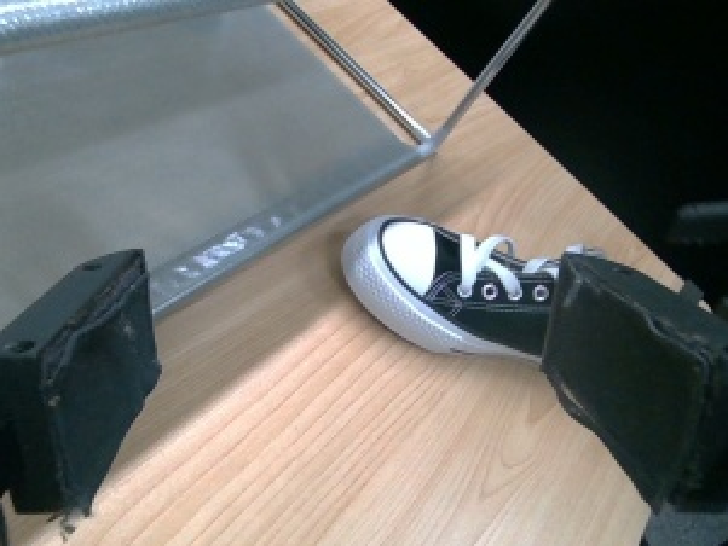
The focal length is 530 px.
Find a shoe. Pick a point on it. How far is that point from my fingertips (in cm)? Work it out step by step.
Where the fingertips would meet: pixel (342, 267), depth: about 10.8 cm
Shoe: pixel (448, 288), depth: about 32.5 cm
Ahead = object depth - fingertip depth = 32.5 - 10.8 = 21.7 cm
Right of the fingertips: about 7.5 cm
Down from the fingertips: about 0.4 cm
Total distance = sqrt(ahead^2 + right^2 + down^2) = sqrt(21.7^2 + 7.5^2 + 0.4^2) = 23.0 cm
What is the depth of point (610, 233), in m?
0.519
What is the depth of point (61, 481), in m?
0.073
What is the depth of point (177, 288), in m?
0.300
